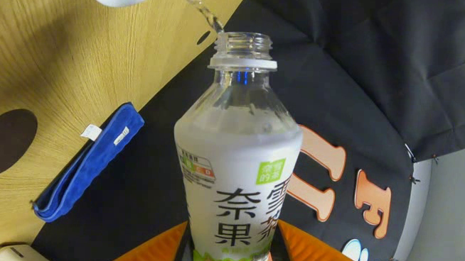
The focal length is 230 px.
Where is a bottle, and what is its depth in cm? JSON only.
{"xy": [238, 135], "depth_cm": 7.9}
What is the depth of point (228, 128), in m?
0.081
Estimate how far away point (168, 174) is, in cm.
54.5
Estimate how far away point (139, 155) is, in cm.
53.9
